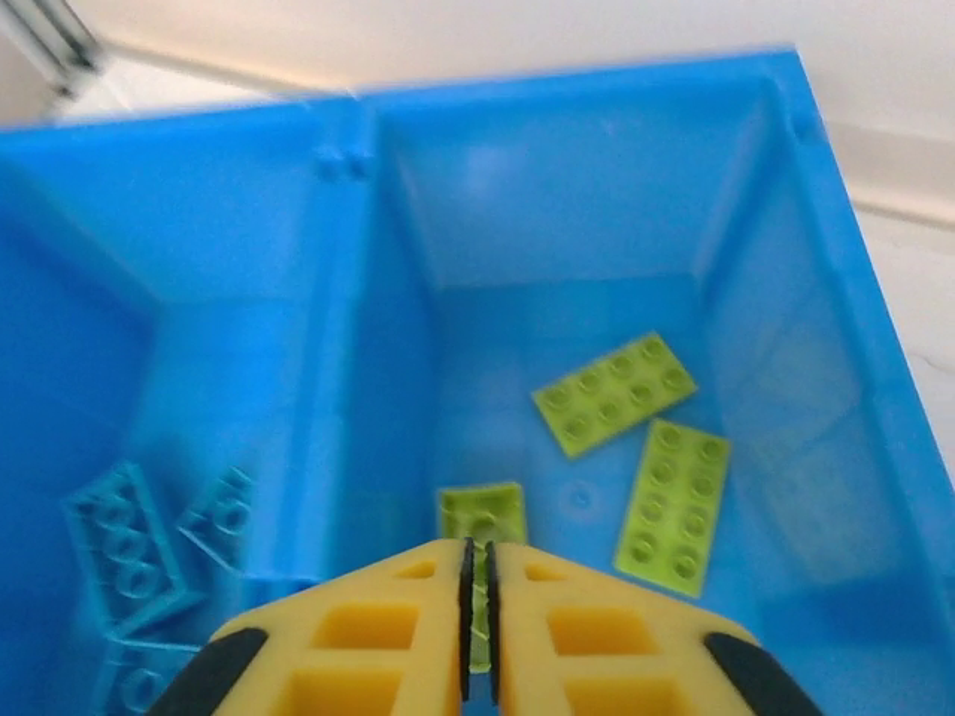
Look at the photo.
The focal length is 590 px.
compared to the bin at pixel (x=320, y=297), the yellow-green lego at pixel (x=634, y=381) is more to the right in this shot.
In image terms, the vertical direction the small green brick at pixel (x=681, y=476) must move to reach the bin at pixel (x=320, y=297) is up.
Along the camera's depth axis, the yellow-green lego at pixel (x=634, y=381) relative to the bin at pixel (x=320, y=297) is farther.
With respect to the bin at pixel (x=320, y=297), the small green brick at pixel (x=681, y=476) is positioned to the right in the frame.
